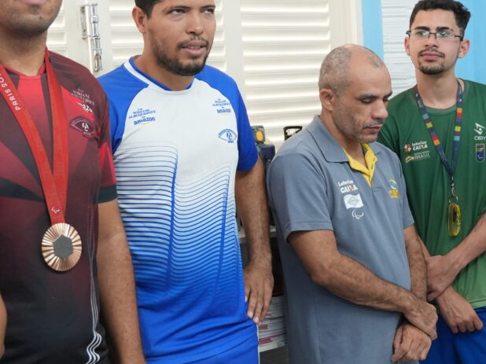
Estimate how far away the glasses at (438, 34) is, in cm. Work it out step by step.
Opposite edges: (406, 34), (462, 36)
Real span ≈ 16.6 cm
Apparent span = √((462 - 406)² + (36 - 34)²) = 56 px
Focal length ≈ 880 px
Depth = focal length × real span / apparent span = 880 × 16.6 / 56 = 260.9 cm
